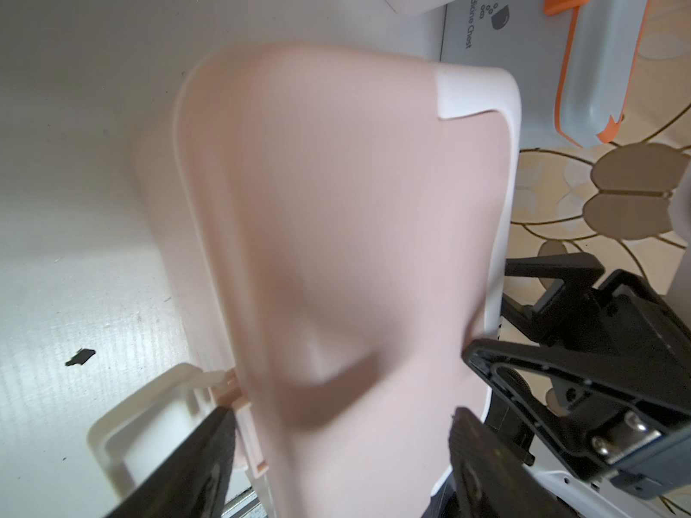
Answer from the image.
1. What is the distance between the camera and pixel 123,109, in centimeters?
15.7
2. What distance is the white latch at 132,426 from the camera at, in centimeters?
8.7
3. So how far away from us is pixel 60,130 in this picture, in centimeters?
14.3
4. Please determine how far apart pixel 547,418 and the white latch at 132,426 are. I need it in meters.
0.188
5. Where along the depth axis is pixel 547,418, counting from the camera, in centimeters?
15.5
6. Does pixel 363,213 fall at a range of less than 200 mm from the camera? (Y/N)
Y
